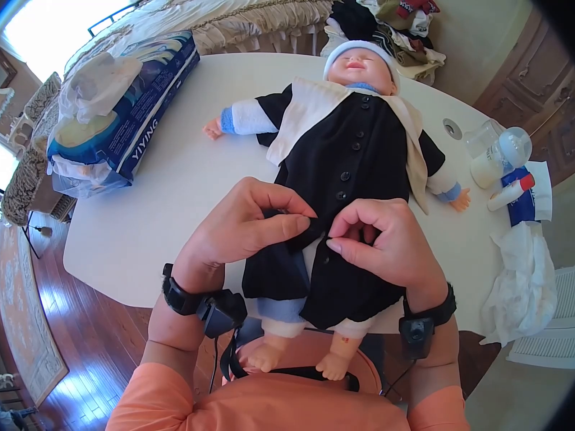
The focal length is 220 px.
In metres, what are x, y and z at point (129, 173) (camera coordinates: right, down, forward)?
(-0.260, -0.073, 0.293)

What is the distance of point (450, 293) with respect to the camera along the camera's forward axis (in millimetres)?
174

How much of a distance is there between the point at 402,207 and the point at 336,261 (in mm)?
78

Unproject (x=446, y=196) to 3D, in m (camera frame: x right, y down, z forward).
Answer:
(0.256, -0.033, 0.286)

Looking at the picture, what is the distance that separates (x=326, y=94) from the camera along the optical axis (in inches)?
10.08

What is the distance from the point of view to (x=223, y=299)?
0.195 metres

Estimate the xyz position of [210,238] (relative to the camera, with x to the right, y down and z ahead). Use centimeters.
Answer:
(-6.1, 1.8, 16.7)

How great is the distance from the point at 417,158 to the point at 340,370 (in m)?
0.297

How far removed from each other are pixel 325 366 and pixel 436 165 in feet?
1.043

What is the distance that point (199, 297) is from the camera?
19.8cm

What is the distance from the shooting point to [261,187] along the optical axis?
17.6 cm

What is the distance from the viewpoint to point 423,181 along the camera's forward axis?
0.286 meters

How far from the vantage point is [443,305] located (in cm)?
17.3

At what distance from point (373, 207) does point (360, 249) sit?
0.037 meters

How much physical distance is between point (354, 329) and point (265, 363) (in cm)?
10.8

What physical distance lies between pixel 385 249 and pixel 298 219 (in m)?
0.077

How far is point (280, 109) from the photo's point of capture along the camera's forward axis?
292 millimetres

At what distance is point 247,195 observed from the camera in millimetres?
171
